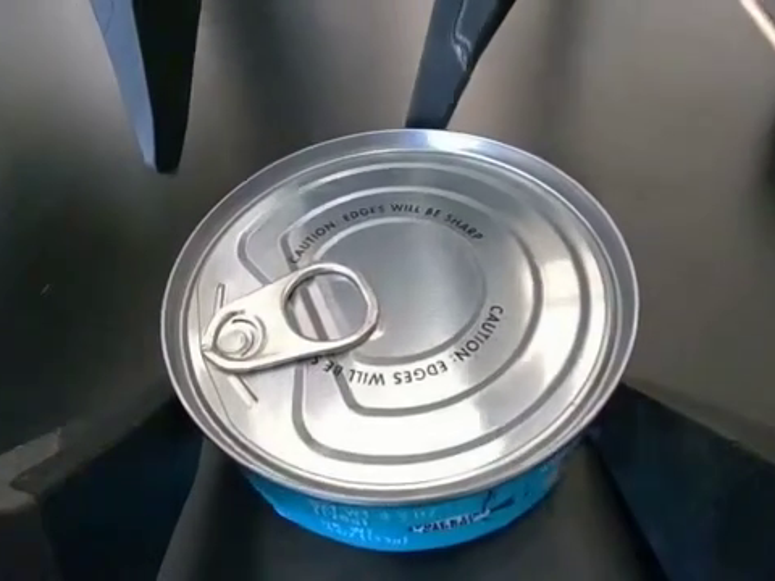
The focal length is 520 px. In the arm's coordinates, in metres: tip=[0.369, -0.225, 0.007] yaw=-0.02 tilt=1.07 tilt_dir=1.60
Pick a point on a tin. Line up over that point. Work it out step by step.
Tin: pixel (399, 328)
Spot straight below the gripper: (403, 386)
Gap right in the image ≈ -0.001 m
Gap up in the image ≈ -0.009 m, after correcting for the viewing angle (in raw pixels, the point is above the landing spot)
Image right, in the arm's axes = (cos(yaw), sin(yaw)) = (cos(-0.02), sin(-0.02)) = (1.000, -0.020)
Image up, in the arm's axes = (-sin(yaw), cos(yaw)) = (0.020, 1.000)
Move = gap right * image right + gap up * image up = -0.001 * (1.000, -0.020) + (-0.009) * (0.020, 1.000) = (-0.001, -0.009) m
New position = tip + move = (0.369, -0.225) + (-0.001, -0.009) = (0.368, -0.234) m
Distance to move = sqrt((-0.001)^2 + (-0.009)^2) = 0.009 m
Lined up before the move (within 0.02 m)? 0.009 < 0.02, so yes
